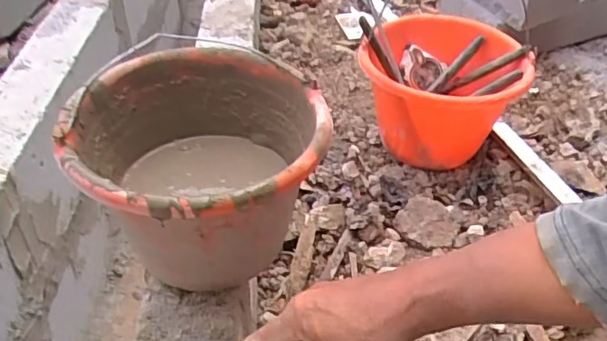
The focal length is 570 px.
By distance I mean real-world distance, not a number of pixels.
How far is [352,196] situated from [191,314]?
35.8 centimetres

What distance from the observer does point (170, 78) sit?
23.33 inches

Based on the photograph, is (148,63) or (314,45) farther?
(314,45)

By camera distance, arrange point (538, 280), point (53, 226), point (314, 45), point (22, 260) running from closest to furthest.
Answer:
point (538, 280), point (22, 260), point (53, 226), point (314, 45)

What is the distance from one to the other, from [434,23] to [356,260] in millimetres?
380

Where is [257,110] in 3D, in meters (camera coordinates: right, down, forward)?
(-0.049, -0.063, 0.602)

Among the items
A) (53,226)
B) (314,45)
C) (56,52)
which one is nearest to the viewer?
(53,226)

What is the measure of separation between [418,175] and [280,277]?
25.8cm

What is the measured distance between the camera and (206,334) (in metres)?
0.514

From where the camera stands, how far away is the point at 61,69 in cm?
85.3

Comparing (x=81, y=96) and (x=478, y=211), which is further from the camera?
(x=478, y=211)

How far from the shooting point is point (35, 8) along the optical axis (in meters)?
1.120

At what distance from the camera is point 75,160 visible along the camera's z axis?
452 millimetres

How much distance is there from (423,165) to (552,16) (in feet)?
1.214

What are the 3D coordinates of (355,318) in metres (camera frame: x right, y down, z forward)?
(0.033, 0.094, 0.359)

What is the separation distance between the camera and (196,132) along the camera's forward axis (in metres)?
0.627

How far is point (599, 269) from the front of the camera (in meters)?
0.292

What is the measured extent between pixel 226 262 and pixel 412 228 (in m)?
0.346

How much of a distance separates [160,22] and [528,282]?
4.167 feet

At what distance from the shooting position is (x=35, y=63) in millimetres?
860

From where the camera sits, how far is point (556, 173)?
31.40 inches

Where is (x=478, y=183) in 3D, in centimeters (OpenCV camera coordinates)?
(25.2, 1.9, 81.6)
